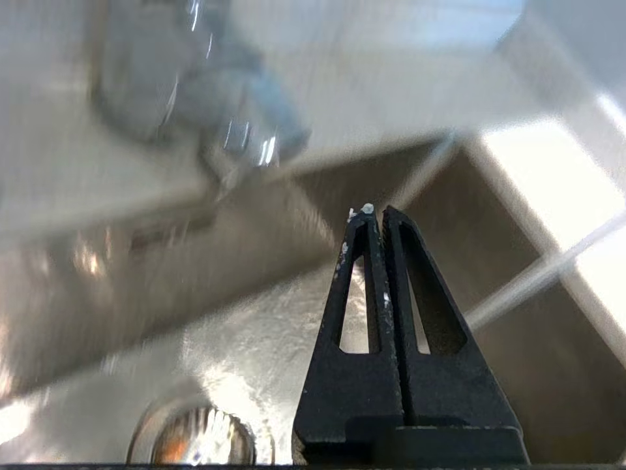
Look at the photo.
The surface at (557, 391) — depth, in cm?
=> 34.9 centimeters.
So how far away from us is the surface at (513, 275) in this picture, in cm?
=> 35.6 centimeters.
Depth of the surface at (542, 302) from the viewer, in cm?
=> 34.3 centimeters.
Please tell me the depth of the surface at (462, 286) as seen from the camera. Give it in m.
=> 0.391 meters.
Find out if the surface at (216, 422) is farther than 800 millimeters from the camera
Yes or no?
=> No.
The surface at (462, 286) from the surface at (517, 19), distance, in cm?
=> 30.1 centimeters.
